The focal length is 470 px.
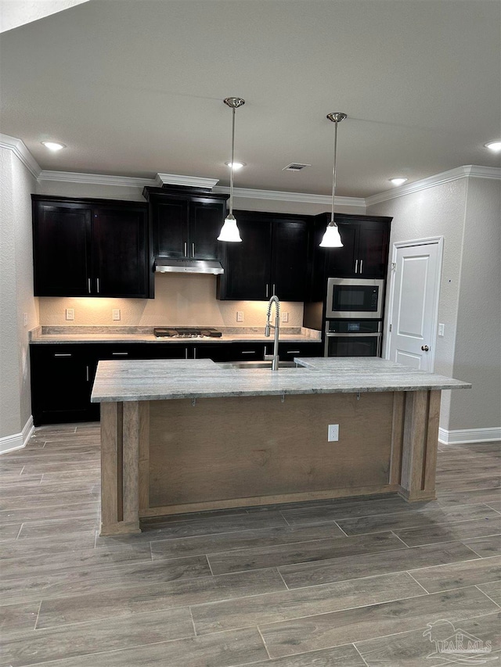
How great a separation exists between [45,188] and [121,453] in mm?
3626

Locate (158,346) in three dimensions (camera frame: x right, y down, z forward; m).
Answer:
(-0.99, 0.13, 5.05)

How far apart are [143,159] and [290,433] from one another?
9.56 ft

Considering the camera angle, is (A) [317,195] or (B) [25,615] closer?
(B) [25,615]

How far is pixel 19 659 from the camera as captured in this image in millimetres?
1832

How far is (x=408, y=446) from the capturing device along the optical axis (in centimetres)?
334

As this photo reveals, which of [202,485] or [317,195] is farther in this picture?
[317,195]

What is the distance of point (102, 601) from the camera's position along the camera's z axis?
2.19 m

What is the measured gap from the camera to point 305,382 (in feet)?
9.71

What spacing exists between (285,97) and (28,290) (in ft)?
10.5

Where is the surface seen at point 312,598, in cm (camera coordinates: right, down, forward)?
(30, 127, 225)

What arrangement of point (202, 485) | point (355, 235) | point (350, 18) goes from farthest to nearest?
point (355, 235) > point (202, 485) > point (350, 18)

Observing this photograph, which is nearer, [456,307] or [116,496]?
[116,496]

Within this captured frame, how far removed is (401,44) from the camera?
225cm

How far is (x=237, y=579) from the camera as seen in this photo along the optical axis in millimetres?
2383

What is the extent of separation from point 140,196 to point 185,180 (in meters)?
0.63

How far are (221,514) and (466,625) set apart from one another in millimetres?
1519

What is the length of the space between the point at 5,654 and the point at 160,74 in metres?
2.85

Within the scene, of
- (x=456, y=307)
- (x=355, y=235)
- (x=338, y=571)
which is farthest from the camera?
(x=355, y=235)

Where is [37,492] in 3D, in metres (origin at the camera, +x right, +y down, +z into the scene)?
(-1.51, 1.12, 3.32)

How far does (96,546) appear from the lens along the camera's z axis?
2652 millimetres

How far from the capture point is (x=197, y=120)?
130 inches

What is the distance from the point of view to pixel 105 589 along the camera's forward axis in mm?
2279
